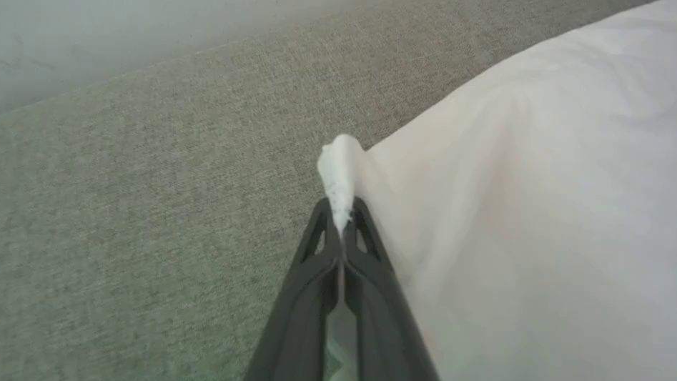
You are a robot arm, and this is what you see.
Prompt: closer to camera: the point at column 639, row 284 or the point at column 601, row 76?
Response: The point at column 639, row 284 is nearer the lens.

Prompt: Tell me the distance from the viewpoint to the point at column 663, row 364. Answer in cm.
Response: 9.4 centimeters, roughly.

Prompt: Please tell me the depth of the point at column 533, row 258 as seen from the camera. Answer in cm.
Response: The point at column 533, row 258 sits about 11.5 centimeters away.

Prompt: Give me the direct distance from the point at column 533, row 258 to the point at column 621, row 169. Answer in cm.
Response: My estimate is 4.9 centimeters.

Prompt: distance from camera to the point at column 234, row 325 in cm?
Response: The point at column 234, row 325 sits about 10.0 centimeters away.

